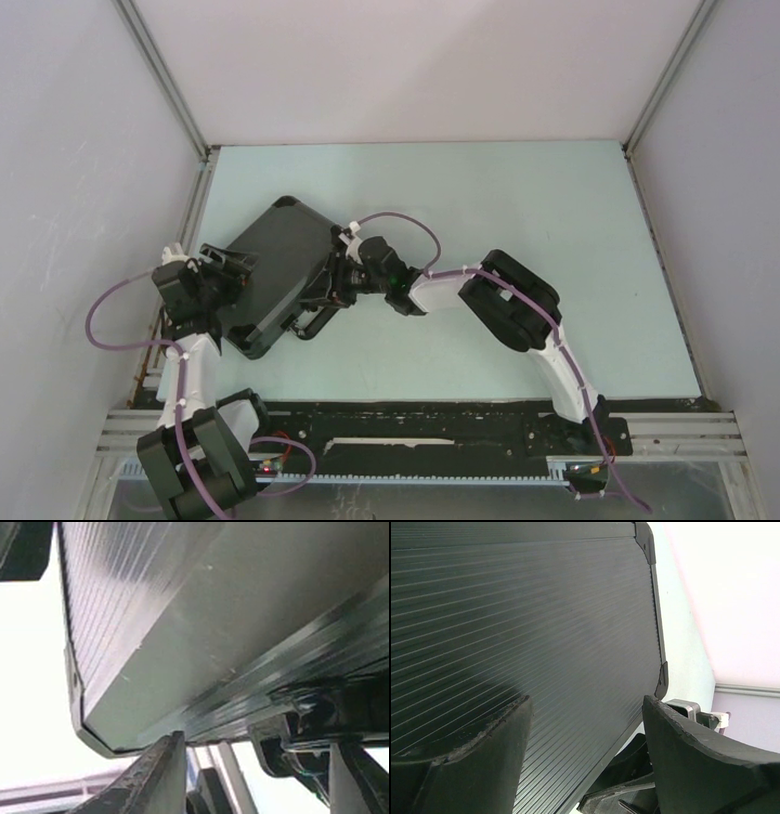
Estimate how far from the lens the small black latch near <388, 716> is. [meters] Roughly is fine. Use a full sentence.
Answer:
From where the picture was taken, the small black latch near <388, 716> is about 0.13 meters away.
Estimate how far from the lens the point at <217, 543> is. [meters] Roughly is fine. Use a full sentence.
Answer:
From where the picture was taken, the point at <217, 543> is about 0.08 meters away.
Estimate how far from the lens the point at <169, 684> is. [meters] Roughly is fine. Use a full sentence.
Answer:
From where the picture was taken, the point at <169, 684> is about 0.14 meters away.
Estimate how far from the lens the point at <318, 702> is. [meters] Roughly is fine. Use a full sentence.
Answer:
From where the picture was taken, the point at <318, 702> is about 0.13 meters away.
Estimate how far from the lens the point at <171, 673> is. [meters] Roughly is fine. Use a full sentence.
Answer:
From where the picture was taken, the point at <171, 673> is about 0.13 meters away.
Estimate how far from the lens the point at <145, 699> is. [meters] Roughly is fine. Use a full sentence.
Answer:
From where the picture was taken, the point at <145, 699> is about 0.16 meters away.
